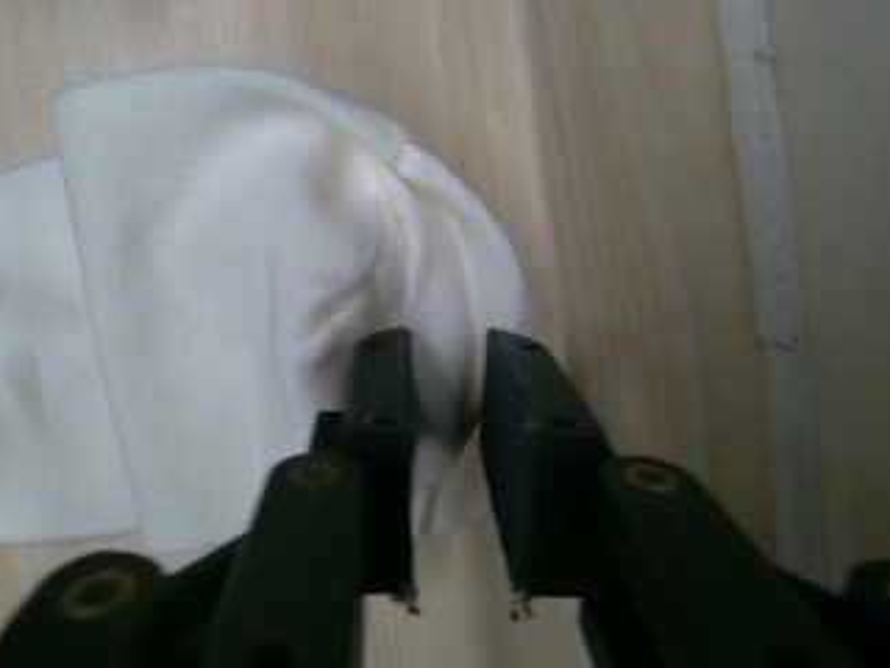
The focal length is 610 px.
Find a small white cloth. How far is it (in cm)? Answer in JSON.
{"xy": [282, 235], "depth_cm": 9.2}
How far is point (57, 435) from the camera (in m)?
0.132
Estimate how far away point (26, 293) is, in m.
0.133
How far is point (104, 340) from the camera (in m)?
0.099
